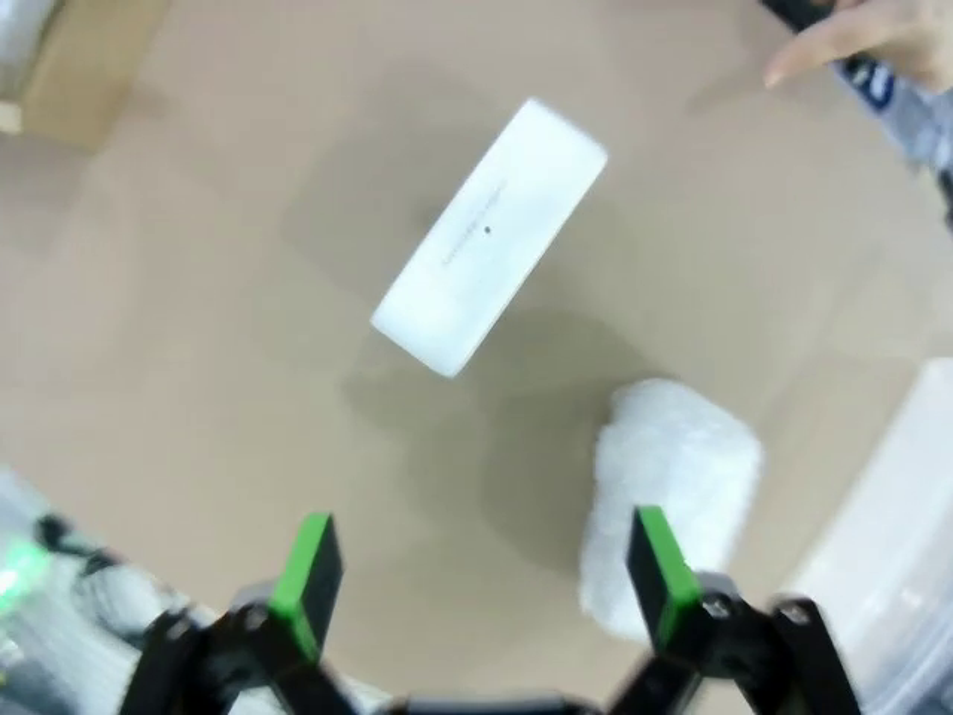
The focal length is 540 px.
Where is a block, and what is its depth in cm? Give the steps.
Position in the image: (489, 236)
Edge pixels: (408, 352), (571, 122)
Apparent size = √((571 − 408)² + (352 − 122)²) = 282 px
True size ≈ 13.3 cm
Depth = focal length × true size / apparent size = 540 × 13.3 / 282 = 25.5 cm
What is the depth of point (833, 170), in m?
0.320
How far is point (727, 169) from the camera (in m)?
0.313
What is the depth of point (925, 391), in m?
0.350
